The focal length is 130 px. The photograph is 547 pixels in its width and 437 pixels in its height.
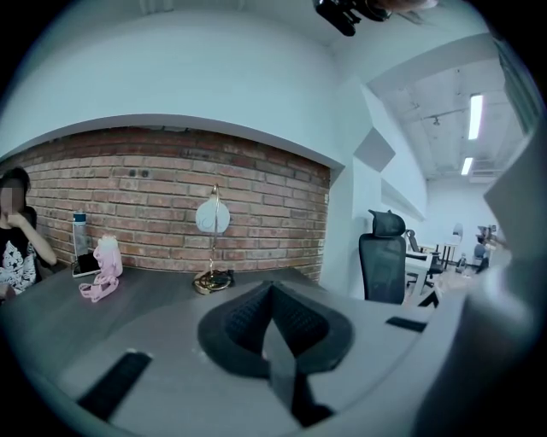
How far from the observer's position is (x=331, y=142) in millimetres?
675

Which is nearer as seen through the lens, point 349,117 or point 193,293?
point 193,293

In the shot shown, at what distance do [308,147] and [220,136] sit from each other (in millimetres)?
450

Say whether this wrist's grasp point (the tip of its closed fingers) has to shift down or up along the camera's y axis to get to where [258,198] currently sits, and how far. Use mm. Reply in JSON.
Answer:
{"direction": "up", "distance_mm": 155}

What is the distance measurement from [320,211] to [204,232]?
703mm

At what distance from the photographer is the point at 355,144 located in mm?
653

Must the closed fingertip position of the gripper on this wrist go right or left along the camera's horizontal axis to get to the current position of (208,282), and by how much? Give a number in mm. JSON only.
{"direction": "left", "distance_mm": 249}

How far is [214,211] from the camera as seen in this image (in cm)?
43.6

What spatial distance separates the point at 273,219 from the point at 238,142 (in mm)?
447

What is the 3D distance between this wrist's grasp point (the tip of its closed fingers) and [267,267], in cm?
61.9

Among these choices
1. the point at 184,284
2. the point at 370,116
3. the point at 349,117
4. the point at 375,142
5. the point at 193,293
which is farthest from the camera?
the point at 349,117

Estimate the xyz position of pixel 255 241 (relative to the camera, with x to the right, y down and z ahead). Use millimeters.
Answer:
(-87, 119, 657)

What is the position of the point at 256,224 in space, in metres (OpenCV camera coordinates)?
(-0.082, 0.035, 0.656)

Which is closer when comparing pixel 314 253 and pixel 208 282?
pixel 208 282

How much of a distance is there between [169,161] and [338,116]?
42.21 inches

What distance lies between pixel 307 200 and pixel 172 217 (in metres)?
0.731

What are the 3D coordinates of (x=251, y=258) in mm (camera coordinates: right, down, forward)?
(-110, 209, 650)

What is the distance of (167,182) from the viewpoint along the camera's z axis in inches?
18.73

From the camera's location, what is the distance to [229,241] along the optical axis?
602mm

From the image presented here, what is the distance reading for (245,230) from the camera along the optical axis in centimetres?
63.3

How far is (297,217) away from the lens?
0.755m

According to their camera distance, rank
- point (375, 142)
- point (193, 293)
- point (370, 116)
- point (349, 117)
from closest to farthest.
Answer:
1. point (193, 293)
2. point (370, 116)
3. point (375, 142)
4. point (349, 117)

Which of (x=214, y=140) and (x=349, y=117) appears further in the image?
(x=349, y=117)

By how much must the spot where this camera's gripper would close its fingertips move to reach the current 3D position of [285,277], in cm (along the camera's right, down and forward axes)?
(5.2, 24.5, 49.8)

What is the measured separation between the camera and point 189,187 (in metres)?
0.518

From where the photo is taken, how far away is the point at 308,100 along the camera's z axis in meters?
0.601

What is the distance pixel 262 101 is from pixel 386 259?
42.70 inches
